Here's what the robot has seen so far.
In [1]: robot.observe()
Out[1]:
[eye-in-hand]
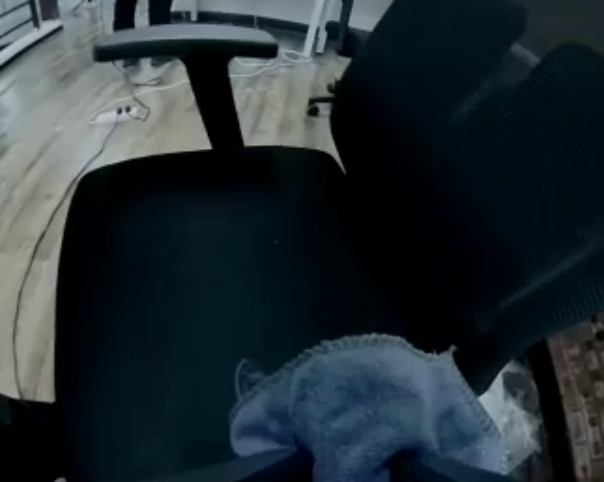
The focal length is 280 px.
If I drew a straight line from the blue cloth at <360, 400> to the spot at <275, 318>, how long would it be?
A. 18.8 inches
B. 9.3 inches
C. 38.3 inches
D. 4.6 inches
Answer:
B
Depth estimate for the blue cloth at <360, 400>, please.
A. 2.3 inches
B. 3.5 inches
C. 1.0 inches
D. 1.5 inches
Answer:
B
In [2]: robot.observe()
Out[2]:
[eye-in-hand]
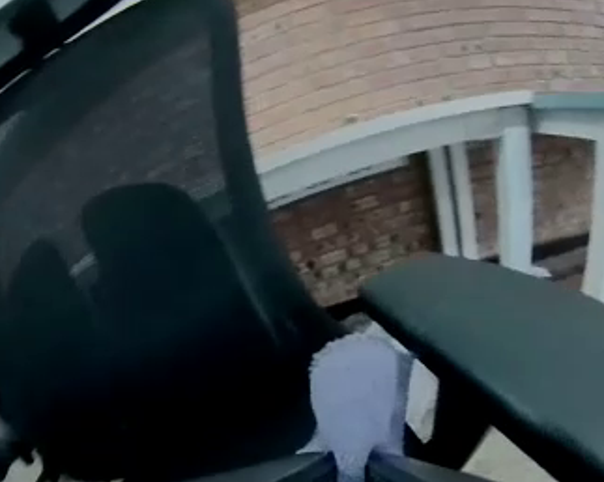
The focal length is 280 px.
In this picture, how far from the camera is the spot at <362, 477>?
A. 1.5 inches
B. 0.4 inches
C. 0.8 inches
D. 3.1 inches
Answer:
D
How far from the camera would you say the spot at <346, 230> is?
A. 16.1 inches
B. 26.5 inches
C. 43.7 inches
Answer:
C
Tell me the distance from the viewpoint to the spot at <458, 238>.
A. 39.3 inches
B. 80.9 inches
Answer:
A
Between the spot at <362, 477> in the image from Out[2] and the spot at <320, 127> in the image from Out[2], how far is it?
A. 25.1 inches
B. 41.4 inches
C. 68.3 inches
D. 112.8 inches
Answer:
B
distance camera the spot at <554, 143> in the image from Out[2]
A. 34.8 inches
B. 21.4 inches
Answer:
A
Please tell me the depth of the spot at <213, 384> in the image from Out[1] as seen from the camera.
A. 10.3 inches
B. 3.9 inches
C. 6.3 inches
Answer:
A
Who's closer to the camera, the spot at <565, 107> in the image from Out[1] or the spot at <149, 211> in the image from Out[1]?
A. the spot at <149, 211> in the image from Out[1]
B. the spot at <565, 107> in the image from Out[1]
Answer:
B
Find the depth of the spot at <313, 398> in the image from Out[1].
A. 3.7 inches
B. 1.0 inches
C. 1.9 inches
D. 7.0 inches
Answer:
A
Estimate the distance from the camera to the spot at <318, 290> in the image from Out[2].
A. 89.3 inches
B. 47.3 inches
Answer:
B
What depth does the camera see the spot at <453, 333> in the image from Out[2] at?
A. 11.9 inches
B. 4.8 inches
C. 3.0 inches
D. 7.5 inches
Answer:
B
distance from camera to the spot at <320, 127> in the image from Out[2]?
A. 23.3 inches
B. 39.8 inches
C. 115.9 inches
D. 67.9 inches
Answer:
B
